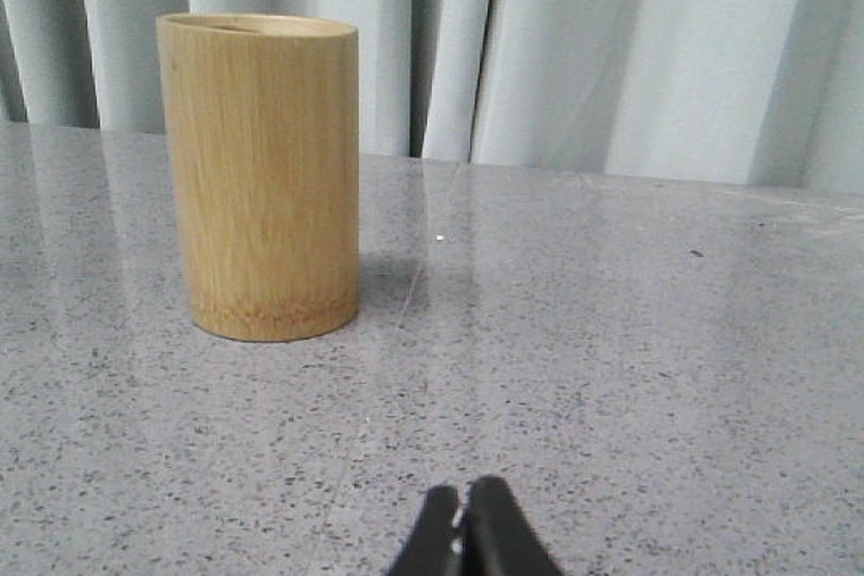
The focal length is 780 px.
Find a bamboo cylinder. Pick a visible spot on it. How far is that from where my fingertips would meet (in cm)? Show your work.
Where the fingertips would meet: pixel (482, 541), depth ≈ 11.7 cm
Bamboo cylinder: pixel (261, 173), depth ≈ 30.9 cm
Ahead = object depth − fingertip depth = 30.9 − 11.7 = 19.2 cm
Right of the fingertips ≈ -8.2 cm
Down from the fingertips ≈ -9.2 cm
Straight-line distance = √(ahead² + right² + down²) = √(19.2² + (-8.2)² + (-9.2)²) = 22.8 cm
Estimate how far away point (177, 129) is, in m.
0.314
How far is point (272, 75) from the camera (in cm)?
29.4
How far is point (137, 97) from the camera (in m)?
0.690
